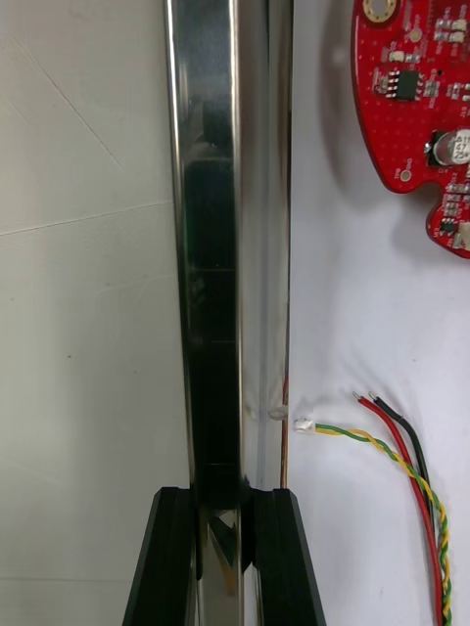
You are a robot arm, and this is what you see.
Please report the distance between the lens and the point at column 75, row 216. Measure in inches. 3.8 in
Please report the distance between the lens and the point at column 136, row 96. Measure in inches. 3.4 in
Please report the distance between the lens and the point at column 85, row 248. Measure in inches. 3.9 in
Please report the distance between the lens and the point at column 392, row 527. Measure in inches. 4.7 in
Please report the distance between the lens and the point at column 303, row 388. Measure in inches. 4.2 in
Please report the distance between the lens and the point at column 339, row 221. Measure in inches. 3.6 in
